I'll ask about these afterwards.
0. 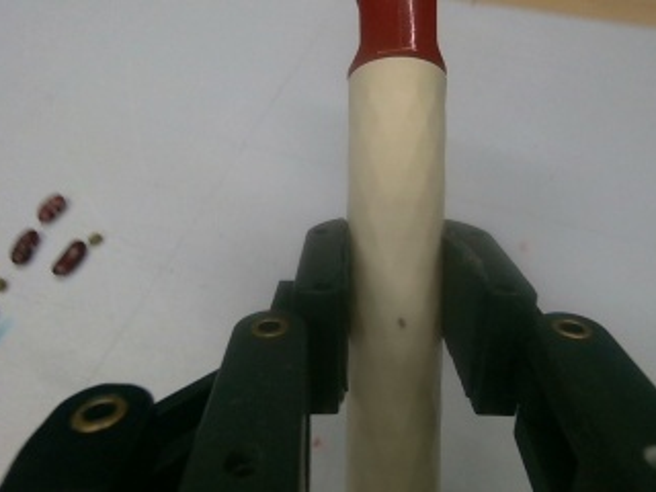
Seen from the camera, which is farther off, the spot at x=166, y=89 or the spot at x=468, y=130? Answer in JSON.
{"answer": "spot at x=166, y=89"}

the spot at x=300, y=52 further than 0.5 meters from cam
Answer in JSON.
{"answer": false}

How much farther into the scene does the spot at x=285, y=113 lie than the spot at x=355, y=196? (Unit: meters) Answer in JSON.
{"answer_m": 0.132}

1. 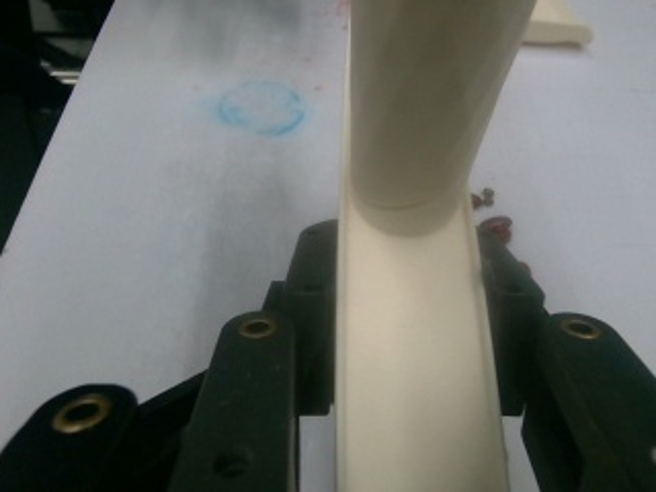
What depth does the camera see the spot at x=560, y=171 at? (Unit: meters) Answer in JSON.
{"answer_m": 0.234}

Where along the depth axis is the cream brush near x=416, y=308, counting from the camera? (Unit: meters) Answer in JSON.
{"answer_m": 0.081}

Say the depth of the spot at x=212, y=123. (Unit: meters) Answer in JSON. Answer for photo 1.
{"answer_m": 0.245}

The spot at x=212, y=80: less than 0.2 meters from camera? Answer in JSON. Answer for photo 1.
{"answer": false}

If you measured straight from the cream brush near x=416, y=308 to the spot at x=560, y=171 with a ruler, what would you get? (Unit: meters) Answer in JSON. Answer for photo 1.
{"answer_m": 0.196}

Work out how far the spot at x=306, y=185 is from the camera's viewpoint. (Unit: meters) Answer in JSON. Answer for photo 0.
{"answer_m": 0.202}

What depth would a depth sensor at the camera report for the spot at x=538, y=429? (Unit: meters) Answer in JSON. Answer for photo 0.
{"answer_m": 0.068}

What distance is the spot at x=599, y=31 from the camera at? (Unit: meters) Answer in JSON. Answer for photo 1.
{"answer_m": 0.315}

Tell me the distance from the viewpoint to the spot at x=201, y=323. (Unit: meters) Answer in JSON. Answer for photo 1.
{"answer_m": 0.181}

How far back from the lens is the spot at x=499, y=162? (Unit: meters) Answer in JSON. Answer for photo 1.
{"answer_m": 0.236}

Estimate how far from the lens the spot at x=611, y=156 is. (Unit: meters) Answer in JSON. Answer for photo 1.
{"answer_m": 0.242}

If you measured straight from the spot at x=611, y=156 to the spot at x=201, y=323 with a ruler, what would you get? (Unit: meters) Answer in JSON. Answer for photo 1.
{"answer_m": 0.235}

